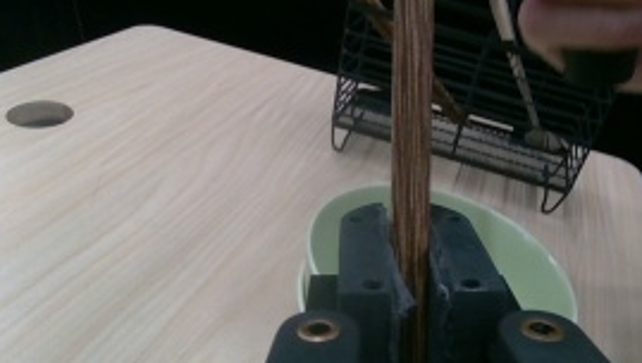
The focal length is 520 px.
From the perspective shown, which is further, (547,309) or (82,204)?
(82,204)

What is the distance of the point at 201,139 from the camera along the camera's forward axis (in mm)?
448

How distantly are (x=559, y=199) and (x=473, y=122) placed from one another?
4.53 inches

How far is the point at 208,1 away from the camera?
124.6 cm

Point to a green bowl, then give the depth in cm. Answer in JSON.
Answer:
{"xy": [511, 256], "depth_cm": 25.7}

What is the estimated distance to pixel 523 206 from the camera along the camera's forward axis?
0.43 metres

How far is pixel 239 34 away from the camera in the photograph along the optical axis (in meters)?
1.24

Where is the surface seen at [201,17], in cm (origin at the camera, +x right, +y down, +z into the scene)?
(-28.3, -39.0, 127.9)

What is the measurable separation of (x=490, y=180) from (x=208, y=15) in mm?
990

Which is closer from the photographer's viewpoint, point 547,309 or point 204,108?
point 547,309

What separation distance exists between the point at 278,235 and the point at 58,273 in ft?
0.44

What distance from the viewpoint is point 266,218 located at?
369 mm

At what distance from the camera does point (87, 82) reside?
0.51 metres

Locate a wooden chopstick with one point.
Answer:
(414,108)

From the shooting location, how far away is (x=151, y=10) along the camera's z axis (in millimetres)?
1348

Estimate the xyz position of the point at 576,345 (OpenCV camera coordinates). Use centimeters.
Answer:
(3.3, 2.1, 6.4)

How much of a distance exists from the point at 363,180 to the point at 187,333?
204 millimetres

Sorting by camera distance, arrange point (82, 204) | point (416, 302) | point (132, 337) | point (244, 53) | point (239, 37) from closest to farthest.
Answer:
point (416, 302) < point (132, 337) < point (82, 204) < point (244, 53) < point (239, 37)

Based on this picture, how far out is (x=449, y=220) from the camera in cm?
10.0

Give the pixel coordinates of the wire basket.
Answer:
(478,96)
